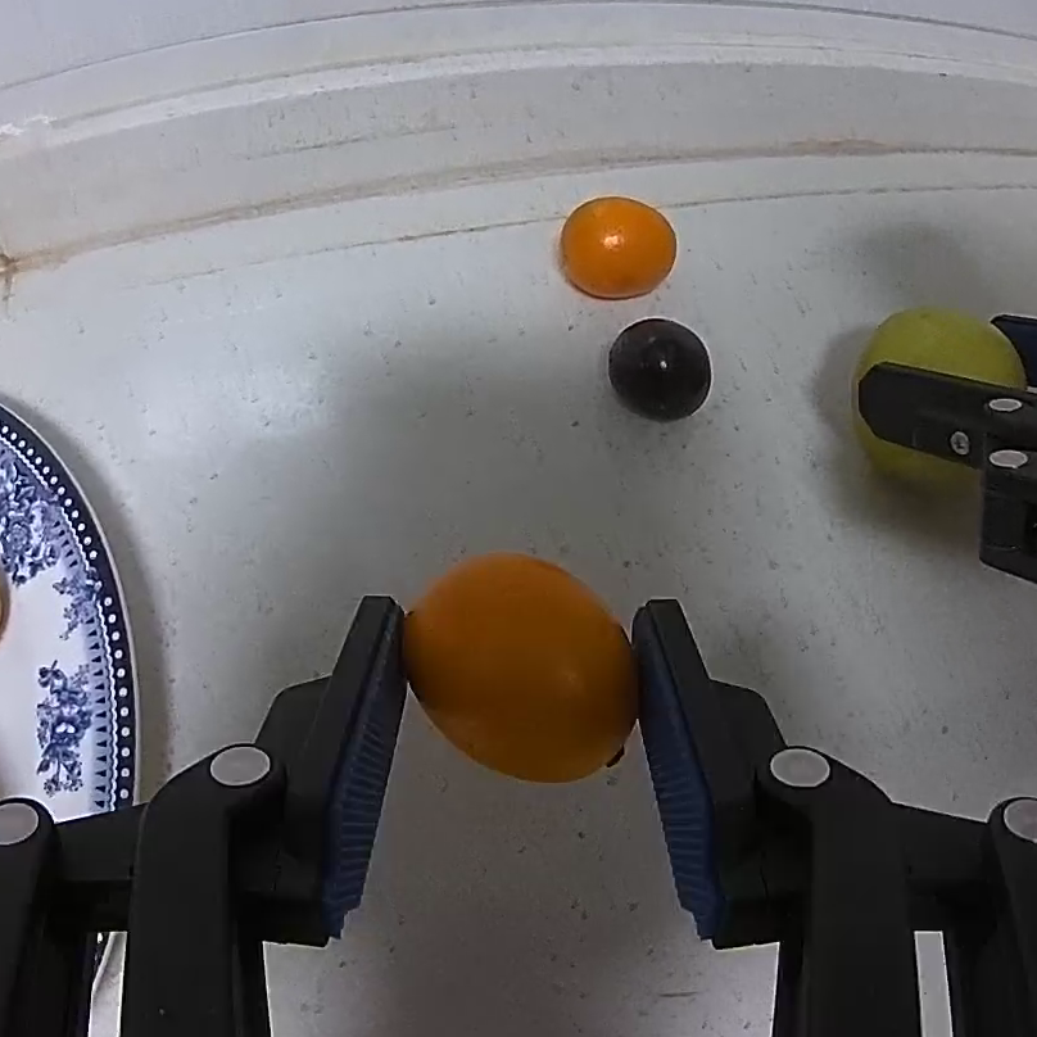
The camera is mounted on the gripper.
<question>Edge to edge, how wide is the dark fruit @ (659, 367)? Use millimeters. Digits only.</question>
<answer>26</answer>
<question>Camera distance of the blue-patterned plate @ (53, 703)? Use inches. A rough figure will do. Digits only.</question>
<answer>5</answer>
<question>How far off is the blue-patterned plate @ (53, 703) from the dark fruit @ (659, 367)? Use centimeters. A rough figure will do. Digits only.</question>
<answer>16</answer>
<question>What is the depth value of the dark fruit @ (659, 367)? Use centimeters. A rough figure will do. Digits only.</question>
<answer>19</answer>
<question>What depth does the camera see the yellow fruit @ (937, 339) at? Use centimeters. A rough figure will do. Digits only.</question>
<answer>18</answer>
